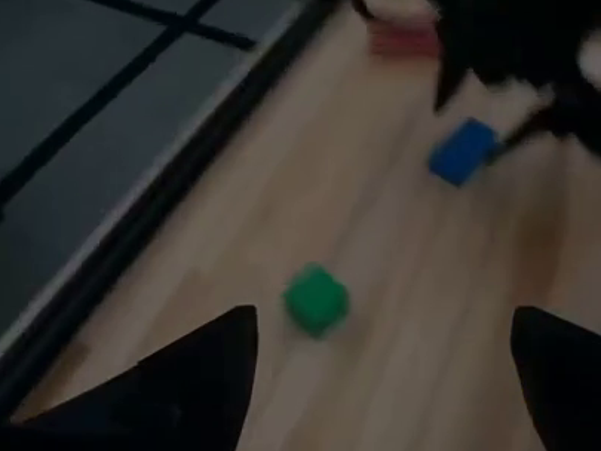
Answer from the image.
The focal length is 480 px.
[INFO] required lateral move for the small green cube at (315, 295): left
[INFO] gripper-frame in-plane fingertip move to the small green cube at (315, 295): left by 30 millimetres, then down by 74 millimetres
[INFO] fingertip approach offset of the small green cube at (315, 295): 172 millimetres
